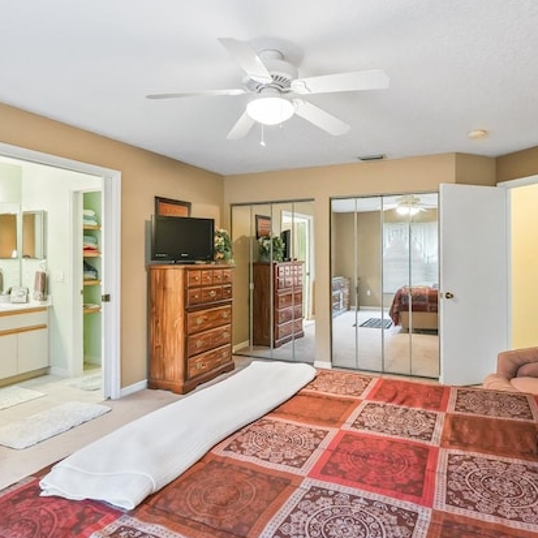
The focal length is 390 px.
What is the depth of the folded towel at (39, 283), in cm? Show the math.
Edge pixels: (41, 270), (40, 301)
Physical size ~ 36.6 cm
Apparent size = sqrt((41 - 40)**2 + (301 - 270)**2) = 31 px
Depth = focal length * physical size / apparent size = 390 * 36.6 / 31 = 460.5 cm
